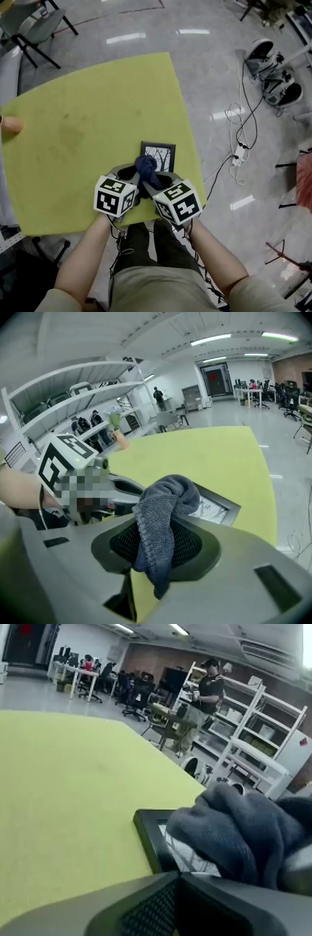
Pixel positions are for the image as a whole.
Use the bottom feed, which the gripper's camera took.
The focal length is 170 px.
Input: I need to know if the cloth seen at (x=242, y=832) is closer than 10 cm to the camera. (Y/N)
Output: Y
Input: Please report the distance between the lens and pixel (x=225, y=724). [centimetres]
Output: 370.4 cm
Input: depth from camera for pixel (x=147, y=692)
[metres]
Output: 3.911 m
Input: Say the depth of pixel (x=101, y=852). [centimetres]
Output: 12.2 cm
